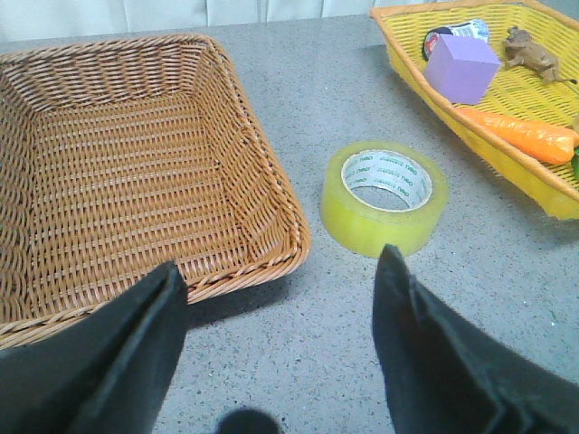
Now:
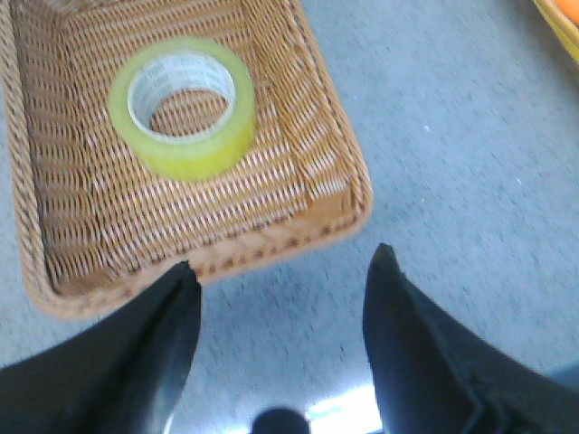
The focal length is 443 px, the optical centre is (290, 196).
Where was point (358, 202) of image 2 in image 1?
[296, 243]
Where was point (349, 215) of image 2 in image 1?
[287, 254]
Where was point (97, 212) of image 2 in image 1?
[27, 271]
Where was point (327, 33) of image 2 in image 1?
[274, 135]
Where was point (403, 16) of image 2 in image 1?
[339, 126]
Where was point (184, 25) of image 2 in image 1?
[146, 123]
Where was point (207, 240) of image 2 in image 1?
hidden
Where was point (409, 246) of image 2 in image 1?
[352, 308]
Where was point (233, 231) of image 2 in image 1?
hidden
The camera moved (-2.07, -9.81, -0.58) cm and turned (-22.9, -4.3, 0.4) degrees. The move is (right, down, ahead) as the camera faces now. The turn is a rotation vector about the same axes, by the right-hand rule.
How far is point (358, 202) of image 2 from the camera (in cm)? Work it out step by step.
Same point in image 1: (296, 243)
Lens distortion: small
Corrected for the turn = (296, 243) rotated by (22.9, 4.3, -0.4) degrees = (330, 61)
Disparity in y = 61 - 202 = -141 px
Pixels from centre = 61 - 196 = -135 px
Depth = (focal length * move down - pixels from centre * move ahead) / disparity = (443 * (-9.81) - (-135) * (-0.58)) / (-141) = (-4345.83 - 78.3) / (-141) = -4424.13 / (-141) = 31.4 cm
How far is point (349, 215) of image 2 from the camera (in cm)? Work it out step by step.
Same point in image 1: (287, 254)
Lens distortion: small
Corrected for the turn = (287, 254) rotated by (22.9, 4.3, -0.4) degrees = (321, 73)
Disparity in y = 73 - 215 = -142 px
Pixels from centre = 73 - 196 = -123 px
Depth = (focal length * move down - pixels from centre * move ahead) / disparity = (443 * (-9.81) - (-123) * (-0.58)) / (-142) = (-4345.83 - 71.34) / (-142) = -4417.17 / (-142) = 31.1 cm
